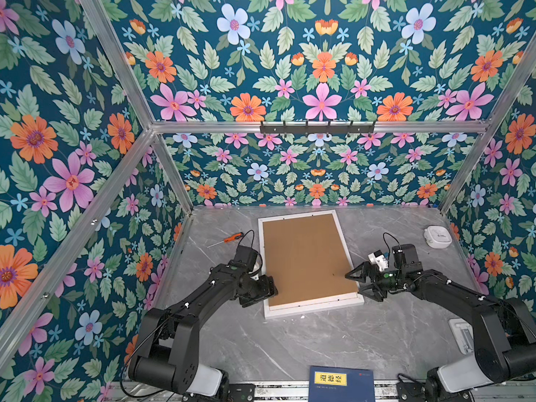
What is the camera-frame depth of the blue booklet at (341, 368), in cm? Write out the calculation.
Physical span ≈ 18.4 cm
Opposite edges: (310, 366), (372, 369)
Span in pixels = sqrt((372 - 310)^2 + (369 - 366)^2) = 62 px
Focal length ≈ 270 px
Depth = focal length * physical span / span in pixels = 270 * 18.4 / 62 = 80.1 cm
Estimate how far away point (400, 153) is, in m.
1.054
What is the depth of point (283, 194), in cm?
120.5
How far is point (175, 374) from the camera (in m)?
0.429
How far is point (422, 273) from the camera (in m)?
0.689
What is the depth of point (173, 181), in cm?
111.5
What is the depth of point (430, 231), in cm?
108.1
